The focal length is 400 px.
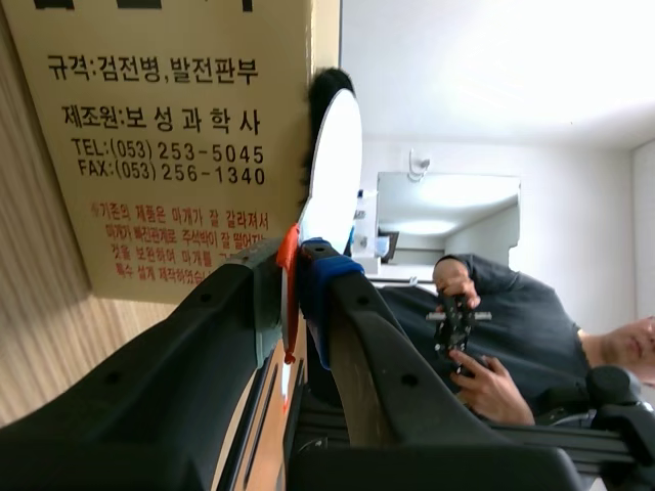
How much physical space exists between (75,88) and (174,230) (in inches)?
2.34

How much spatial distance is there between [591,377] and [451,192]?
212.9 centimetres

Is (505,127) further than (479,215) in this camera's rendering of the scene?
No

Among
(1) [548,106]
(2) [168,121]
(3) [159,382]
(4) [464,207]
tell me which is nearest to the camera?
(3) [159,382]

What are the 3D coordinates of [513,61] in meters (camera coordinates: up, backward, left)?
(0.823, -1.792, -0.813)

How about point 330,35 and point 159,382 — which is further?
point 330,35

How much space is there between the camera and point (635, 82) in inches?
73.43

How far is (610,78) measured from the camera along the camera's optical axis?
1.855 meters

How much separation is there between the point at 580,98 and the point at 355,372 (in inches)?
97.25

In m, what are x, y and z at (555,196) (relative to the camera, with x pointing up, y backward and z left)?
(0.304, -2.592, -1.447)

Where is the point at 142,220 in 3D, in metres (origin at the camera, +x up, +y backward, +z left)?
(0.009, -0.158, 0.076)

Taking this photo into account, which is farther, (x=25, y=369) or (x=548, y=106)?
(x=548, y=106)

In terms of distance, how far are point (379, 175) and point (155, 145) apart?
2683 mm

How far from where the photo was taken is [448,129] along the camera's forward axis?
2.523 m

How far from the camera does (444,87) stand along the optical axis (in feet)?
6.759

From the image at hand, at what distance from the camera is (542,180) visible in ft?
8.569

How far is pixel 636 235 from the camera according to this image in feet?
8.186

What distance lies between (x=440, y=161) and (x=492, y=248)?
76.3 centimetres

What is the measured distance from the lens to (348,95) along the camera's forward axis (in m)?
0.144

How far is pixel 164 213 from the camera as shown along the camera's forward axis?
0.510ft

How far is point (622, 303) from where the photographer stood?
246.9cm

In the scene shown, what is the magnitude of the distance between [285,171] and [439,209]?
3.112 m

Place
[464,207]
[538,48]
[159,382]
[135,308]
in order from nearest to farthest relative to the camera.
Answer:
[159,382] → [135,308] → [538,48] → [464,207]
